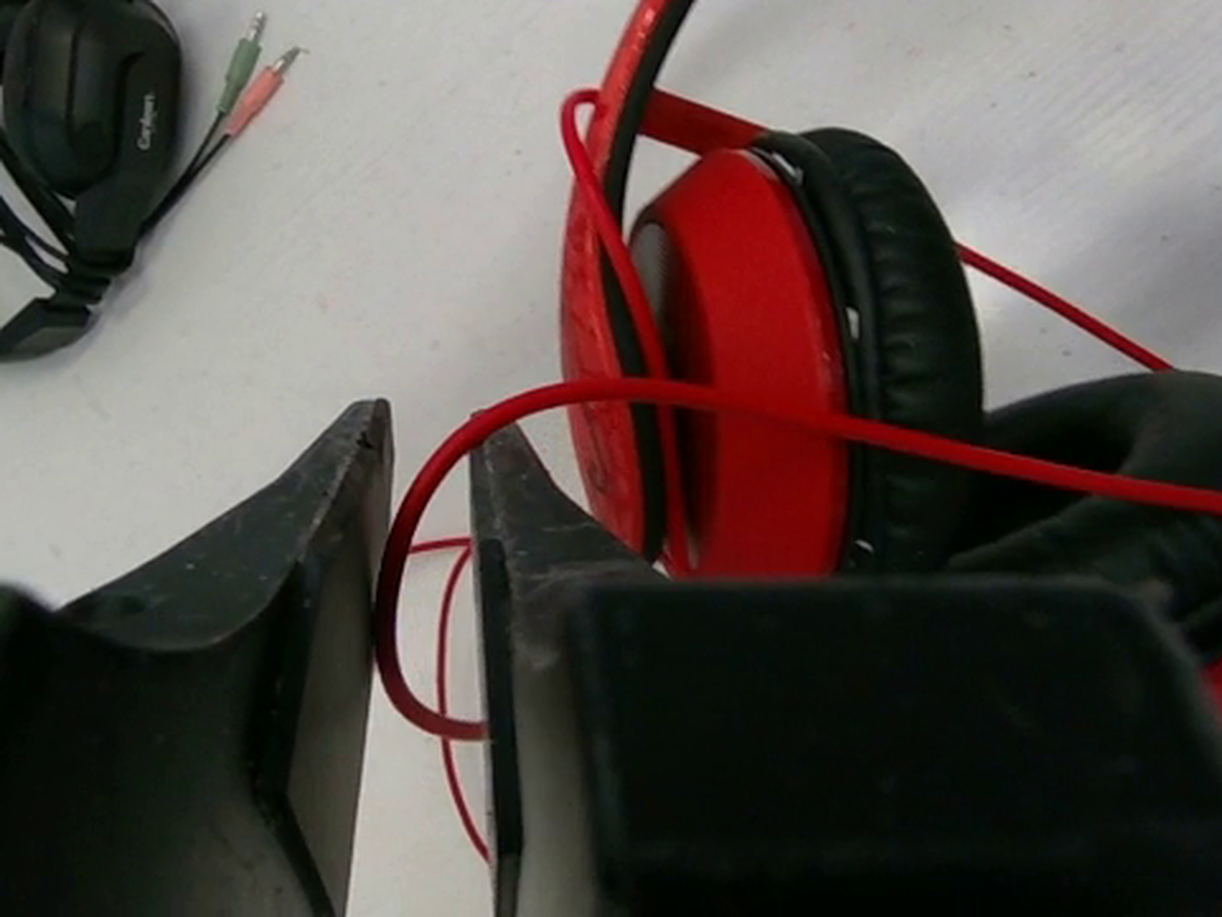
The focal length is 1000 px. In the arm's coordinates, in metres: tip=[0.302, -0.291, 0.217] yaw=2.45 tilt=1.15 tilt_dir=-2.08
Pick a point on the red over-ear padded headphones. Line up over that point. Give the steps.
Red over-ear padded headphones: pixel (796, 262)
Going straight down, the gripper lands at: (682, 497)
Gap right in the image ≈ 0.053 m
Gap up in the image ≈ 0.024 m
Image right, in the arm's axes = (cos(yaw), sin(yaw)) = (cos(2.45), sin(2.45)) = (-0.770, 0.638)
Image up, in the arm's axes = (-sin(yaw), cos(yaw)) = (-0.638, -0.770)
Move = gap right * image right + gap up * image up = 0.053 * (-0.770, 0.638) + 0.024 * (-0.638, -0.770) = (-0.056, 0.015) m
Target = tip + move = (0.302, -0.291) + (-0.056, 0.015) = (0.246, -0.276) m
Distance to move = sqrt((-0.056)^2 + 0.015^2) = 0.058 m
Lined up to begin with (within 0.02 m)? 0.058 >= 0.02, so no
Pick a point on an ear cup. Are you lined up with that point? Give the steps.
Ear cup: pixel (885, 242)
Going straight down, the gripper lands at: (682, 497)
Gap right in the image ≈ 0.066 m
Gap up in the image ≈ 0.026 m
Image right, in the arm's axes = (cos(yaw), sin(yaw)) = (cos(2.45), sin(2.45)) = (-0.770, 0.638)
Image up, in the arm's axes = (-sin(yaw), cos(yaw)) = (-0.638, -0.770)
Move = gap right * image right + gap up * image up = 0.066 * (-0.770, 0.638) + 0.026 * (-0.638, -0.770) = (-0.067, 0.022) m
Target = tip + move = (0.302, -0.291) + (-0.067, 0.022) = (0.235, -0.269) m
Distance to move = sqrt((-0.067)^2 + 0.022^2) = 0.071 m
Lined up (within 0.02 m)? 0.071 >= 0.02, so no
